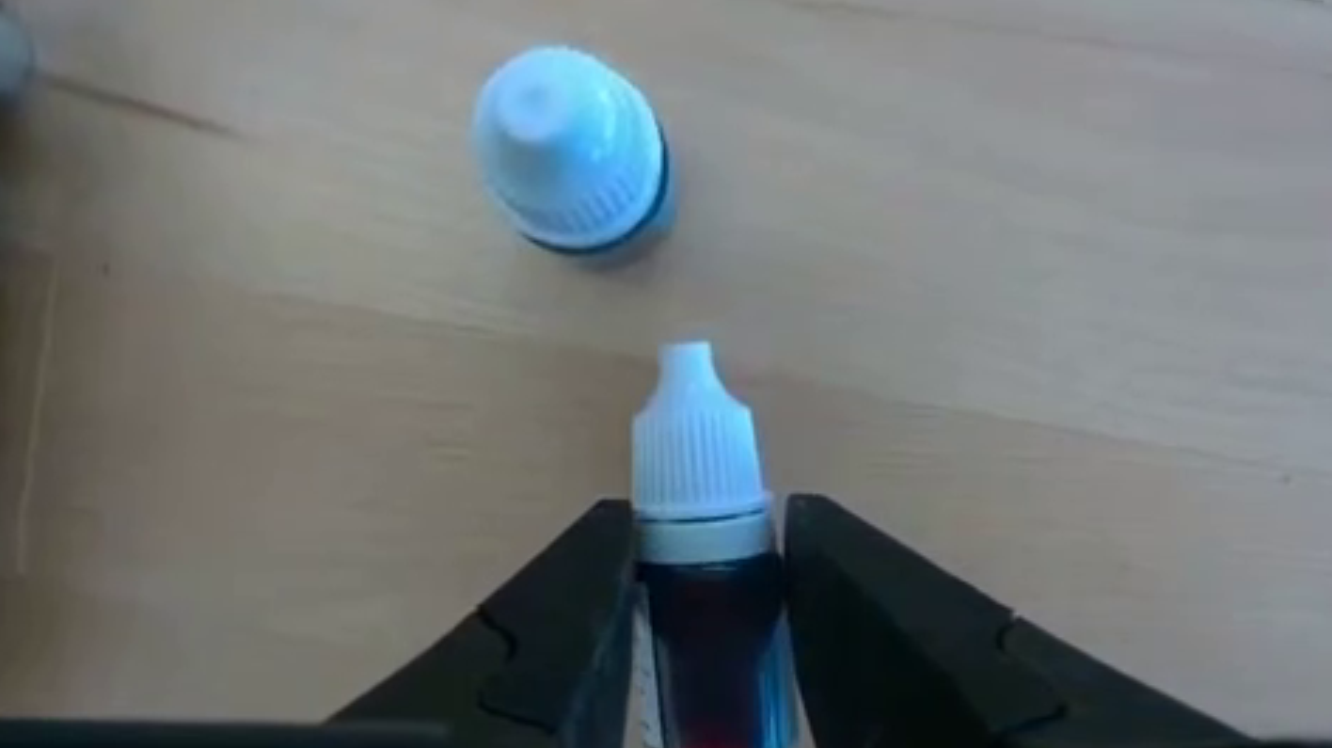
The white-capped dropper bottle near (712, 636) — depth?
10.1 cm
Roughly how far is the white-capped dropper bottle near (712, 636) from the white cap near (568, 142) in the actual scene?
5.6 cm
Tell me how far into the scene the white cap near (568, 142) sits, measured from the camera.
7.7 cm
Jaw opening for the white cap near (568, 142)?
1.6 cm
